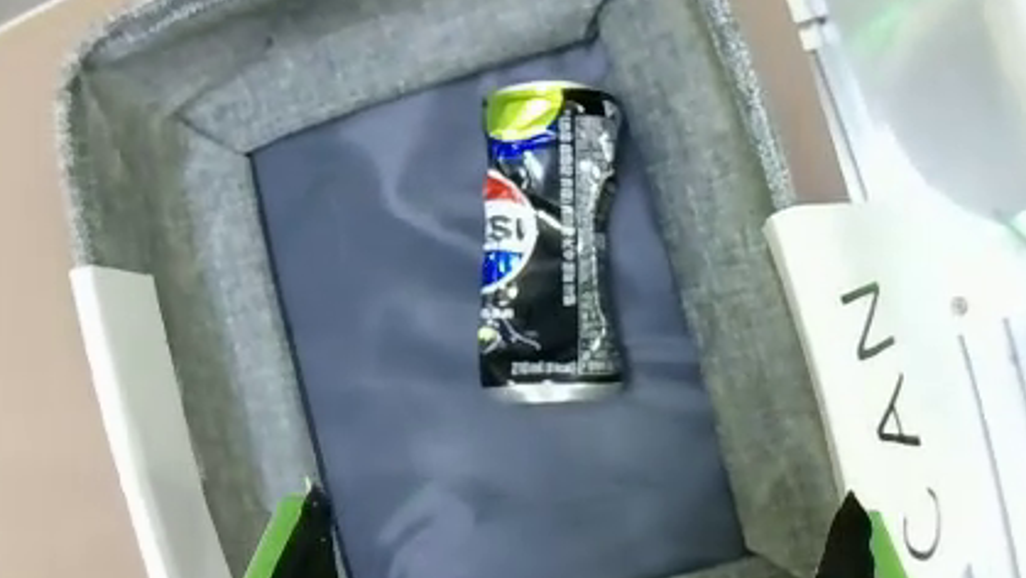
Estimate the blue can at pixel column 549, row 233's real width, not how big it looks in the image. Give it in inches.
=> 1.7in
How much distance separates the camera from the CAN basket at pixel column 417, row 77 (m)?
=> 0.351m
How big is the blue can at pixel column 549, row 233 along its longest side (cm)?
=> 10.8cm
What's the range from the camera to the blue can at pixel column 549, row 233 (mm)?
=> 307mm
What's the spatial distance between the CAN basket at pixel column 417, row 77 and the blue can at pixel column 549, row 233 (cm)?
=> 9.6cm
